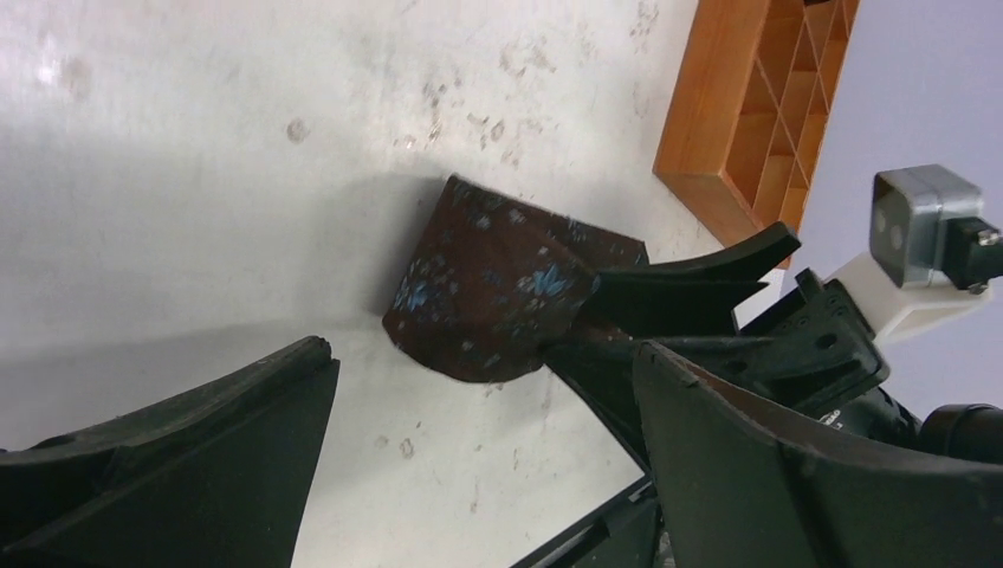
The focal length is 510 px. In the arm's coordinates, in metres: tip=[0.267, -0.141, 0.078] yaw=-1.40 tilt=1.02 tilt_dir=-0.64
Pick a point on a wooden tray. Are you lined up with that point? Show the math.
Wooden tray: pixel (732, 118)
Spot straight below the gripper: (341, 302)
Gap right in the picture ≈ 0.264 m
Gap up in the picture ≈ 0.079 m
Picture right, in the arm's axes = (cos(yaw), sin(yaw)) = (cos(-1.40), sin(-1.40)) = (0.170, -0.985)
Picture up, in the arm's axes = (-sin(yaw), cos(yaw)) = (0.985, 0.170)
Move = gap right * picture right + gap up * picture up = 0.264 * (0.170, -0.985) + 0.079 * (0.985, 0.170) = (0.123, -0.247) m
New position = tip + move = (0.267, -0.141) + (0.123, -0.247) = (0.390, -0.388) m
Distance to move = sqrt(0.123^2 + (-0.247)^2) = 0.276 m
Lined up (within 0.02 m)? 0.276 >= 0.02, so no
